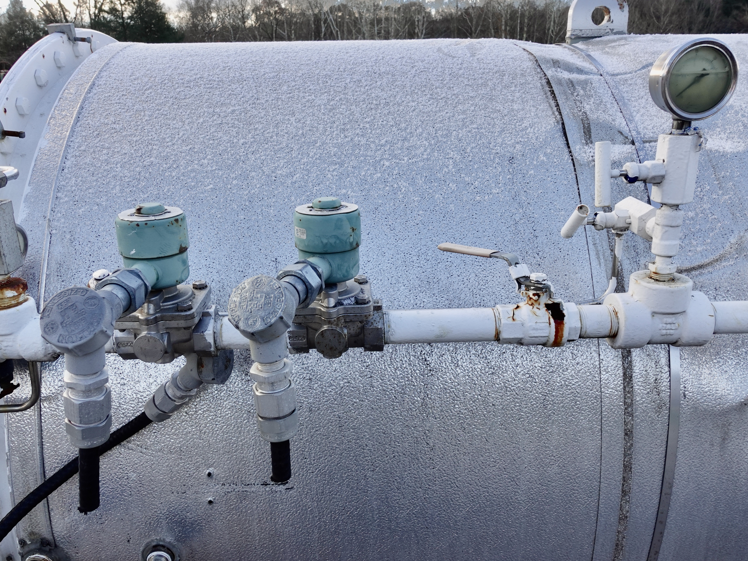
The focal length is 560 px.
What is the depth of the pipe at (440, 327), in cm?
56.5
